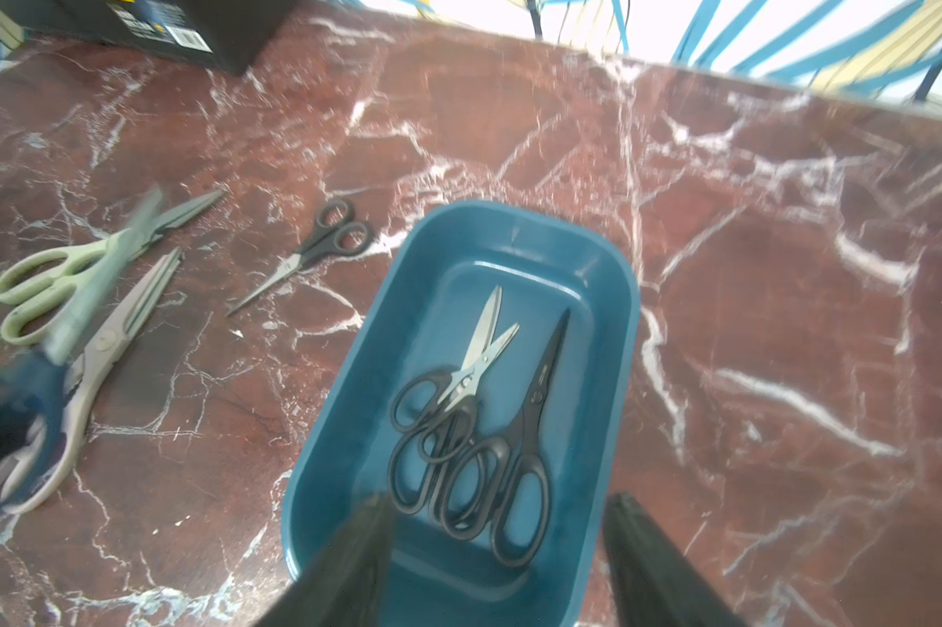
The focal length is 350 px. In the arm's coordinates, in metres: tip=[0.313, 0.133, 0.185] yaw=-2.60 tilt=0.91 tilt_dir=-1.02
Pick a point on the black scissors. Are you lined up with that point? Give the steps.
Black scissors: at (520, 435)
Spot straight below the gripper: (498, 497)
Gap right in the image ≈ 0.016 m
Gap up in the image ≈ 0.038 m
Image right, in the arm's axes = (cos(yaw), sin(yaw)) = (cos(-2.60), sin(-2.60)) = (-0.857, -0.516)
Image up, in the arm's axes = (-sin(yaw), cos(yaw)) = (0.516, -0.857)
Move = gap right × image right + gap up × image up = 0.016 × (-0.857, -0.516) + 0.038 × (0.516, -0.857) = (0.006, -0.041) m
New position = tip + move = (0.313, 0.133) + (0.006, -0.041) = (0.319, 0.092) m
Length of the move = √(0.006² + (-0.041)²) = 0.041 m
Lined up (within 0.02 m)? 0.041 ≥ 0.02, so no
